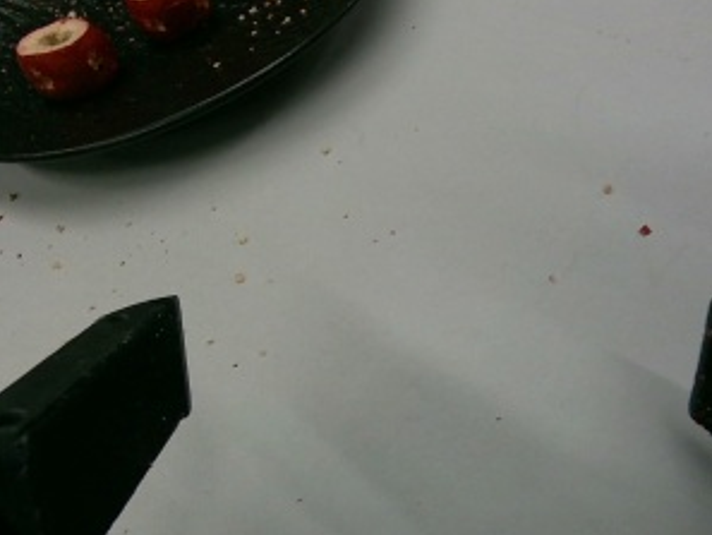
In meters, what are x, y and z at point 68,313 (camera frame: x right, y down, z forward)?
(-0.085, 0.013, 0.159)

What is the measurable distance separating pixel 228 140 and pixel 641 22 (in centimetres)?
14.4

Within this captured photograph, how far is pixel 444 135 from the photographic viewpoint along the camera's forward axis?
0.524 ft

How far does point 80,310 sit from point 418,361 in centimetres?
10.3

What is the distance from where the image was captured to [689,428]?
9.9cm

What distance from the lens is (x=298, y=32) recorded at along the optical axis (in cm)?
17.7

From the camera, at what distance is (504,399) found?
4.41 inches

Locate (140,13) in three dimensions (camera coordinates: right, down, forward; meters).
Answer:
(-0.082, -0.097, 0.203)

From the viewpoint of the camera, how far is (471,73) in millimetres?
172

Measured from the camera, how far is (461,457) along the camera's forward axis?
108 millimetres

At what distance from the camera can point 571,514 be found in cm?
9.7

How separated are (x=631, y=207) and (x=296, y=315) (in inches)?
3.59

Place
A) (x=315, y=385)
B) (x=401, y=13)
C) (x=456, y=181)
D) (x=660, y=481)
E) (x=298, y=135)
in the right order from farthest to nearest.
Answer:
1. (x=401, y=13)
2. (x=298, y=135)
3. (x=456, y=181)
4. (x=315, y=385)
5. (x=660, y=481)

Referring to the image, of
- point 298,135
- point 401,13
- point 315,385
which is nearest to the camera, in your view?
point 315,385

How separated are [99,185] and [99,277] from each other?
4.1 centimetres

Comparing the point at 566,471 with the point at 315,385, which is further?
the point at 315,385

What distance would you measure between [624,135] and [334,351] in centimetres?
10.0

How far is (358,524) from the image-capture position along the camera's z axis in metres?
0.106

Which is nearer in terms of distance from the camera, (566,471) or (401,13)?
(566,471)

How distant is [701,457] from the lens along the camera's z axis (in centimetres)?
9.6

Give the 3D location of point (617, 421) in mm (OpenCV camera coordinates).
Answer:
(54, 32, 103)

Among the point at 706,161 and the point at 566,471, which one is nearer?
the point at 566,471

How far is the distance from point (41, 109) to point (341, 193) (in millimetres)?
126
